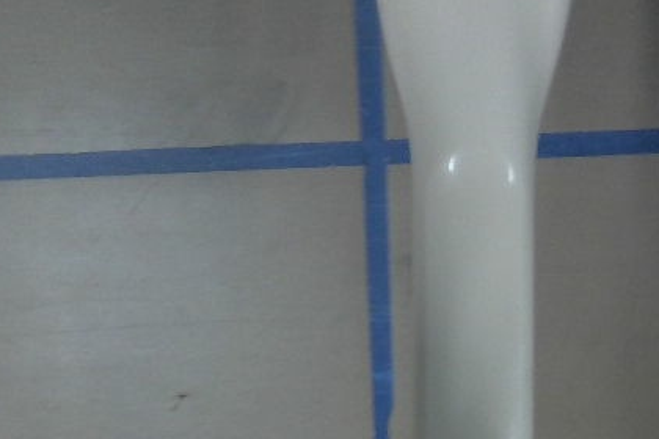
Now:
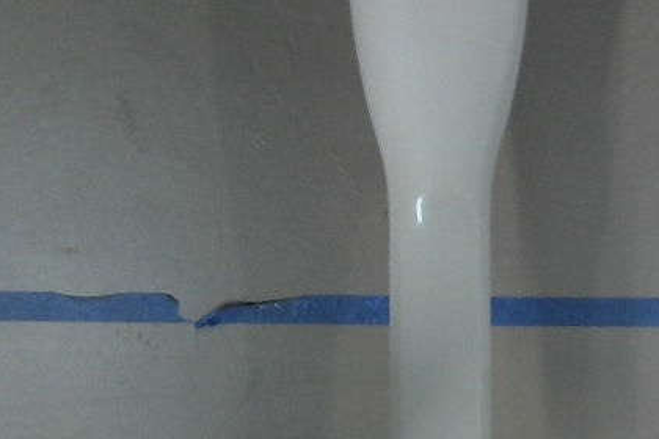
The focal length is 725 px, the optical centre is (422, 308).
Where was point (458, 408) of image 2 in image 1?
out of view
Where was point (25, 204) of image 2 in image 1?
[655, 55]
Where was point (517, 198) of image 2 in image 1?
out of view
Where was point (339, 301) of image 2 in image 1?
out of view
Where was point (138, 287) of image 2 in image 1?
out of view
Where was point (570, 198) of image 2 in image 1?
out of view
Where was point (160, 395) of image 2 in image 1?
out of view
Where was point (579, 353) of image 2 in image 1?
out of view
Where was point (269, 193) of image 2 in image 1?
out of view
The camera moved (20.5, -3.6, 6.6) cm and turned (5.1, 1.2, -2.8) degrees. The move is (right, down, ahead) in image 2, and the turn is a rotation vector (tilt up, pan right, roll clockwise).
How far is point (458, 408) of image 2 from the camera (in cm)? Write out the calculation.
Match in image 1: out of view, so can't triangulate
Estimated depth ≈ 16.0 cm
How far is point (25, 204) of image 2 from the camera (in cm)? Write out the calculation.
Match in image 1: (655, 55)
Lens distortion: small
Corrected for the turn = (655, 55) rotated by (-5.1, -1.2, 2.8) degrees = (643, 138)
Parallax in x = 643 − 25 = 618 px
Pixels from centre = 643 − 422 = 221 px
Depth = (focal length × move right − pixels from centre × move ahead) / parallax = (725 × 20.5 − 221 × 6.6) / 618 = (14862.5 − 1458.6) / 618 = 13403.9 / 618 = 21.7 cm
